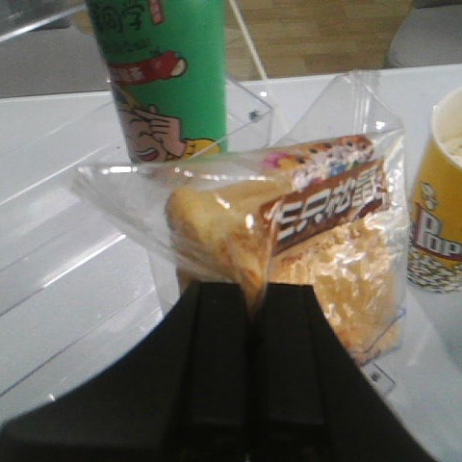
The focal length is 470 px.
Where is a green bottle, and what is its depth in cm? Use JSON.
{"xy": [162, 47], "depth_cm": 21.6}
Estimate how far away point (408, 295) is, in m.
0.465
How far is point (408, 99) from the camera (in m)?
0.643
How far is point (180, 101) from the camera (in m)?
0.243
